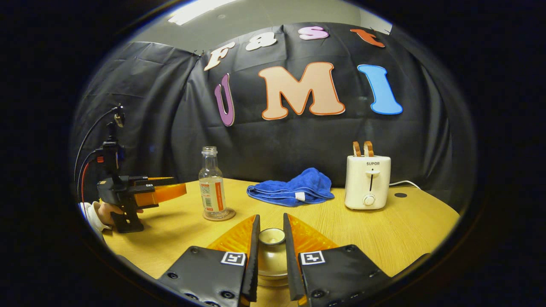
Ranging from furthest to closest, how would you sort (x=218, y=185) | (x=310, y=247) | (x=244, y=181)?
(x=244, y=181)
(x=218, y=185)
(x=310, y=247)

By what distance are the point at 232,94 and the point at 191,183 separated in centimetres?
65.1

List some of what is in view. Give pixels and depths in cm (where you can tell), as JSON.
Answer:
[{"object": "water bottle", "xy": [212, 187]}, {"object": "teacup lid", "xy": [271, 255], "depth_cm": 8.8}, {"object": "coaster", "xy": [230, 214], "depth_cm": 33.5}]

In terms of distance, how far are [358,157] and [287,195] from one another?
0.897 ft

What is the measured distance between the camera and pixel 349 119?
516 millimetres

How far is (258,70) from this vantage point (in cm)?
62.9

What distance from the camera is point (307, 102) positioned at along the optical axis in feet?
1.88

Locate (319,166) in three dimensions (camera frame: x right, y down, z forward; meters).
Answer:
(0.214, 0.050, 0.613)

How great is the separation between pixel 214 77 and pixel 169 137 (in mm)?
671

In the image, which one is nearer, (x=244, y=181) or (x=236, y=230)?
(x=236, y=230)

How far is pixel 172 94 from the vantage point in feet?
2.66

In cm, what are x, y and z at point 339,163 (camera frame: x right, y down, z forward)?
(29.9, 3.3, 57.2)

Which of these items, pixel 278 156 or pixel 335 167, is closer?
pixel 335 167

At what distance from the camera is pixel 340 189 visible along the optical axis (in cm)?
59.0

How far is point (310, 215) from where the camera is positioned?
0.35m

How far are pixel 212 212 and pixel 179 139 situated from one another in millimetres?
909

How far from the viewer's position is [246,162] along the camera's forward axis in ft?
2.47

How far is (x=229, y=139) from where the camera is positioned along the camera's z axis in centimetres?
75.7
